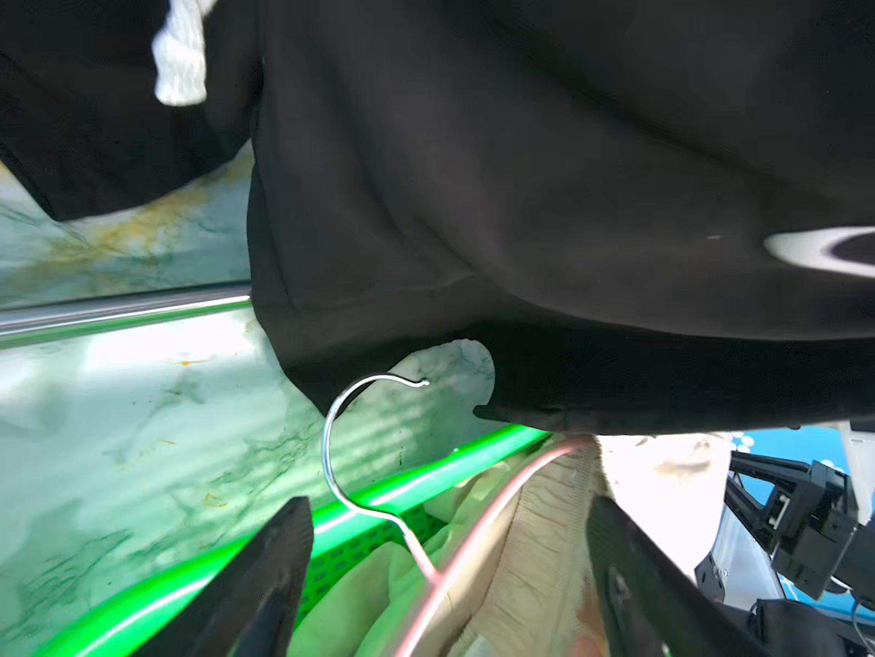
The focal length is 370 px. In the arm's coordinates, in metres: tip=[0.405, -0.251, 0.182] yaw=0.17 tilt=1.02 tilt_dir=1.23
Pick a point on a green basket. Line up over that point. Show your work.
Green basket: pixel (121, 623)
Spot straight below the gripper: (334, 498)
Offset right in the picture ~ -0.059 m
Offset up in the picture ~ -0.026 m
Picture right, in the arm's axes = (cos(yaw), sin(yaw)) = (cos(0.17), sin(0.17)) = (0.986, 0.169)
Picture up, in the arm's axes = (-sin(yaw), cos(yaw)) = (-0.169, 0.986)
Move = offset right * picture right + offset up * picture up = -0.059 * (0.986, 0.169) + (-0.026) * (-0.169, 0.986) = (-0.054, -0.036) m
Goal = tip + move = (0.405, -0.251) + (-0.054, -0.036) = (0.351, -0.287) m
Length of the move = sqrt((-0.054)**2 + (-0.036)**2) = 0.065 m
Already lined up (within 0.02 m)? 0.065 >= 0.02, so no
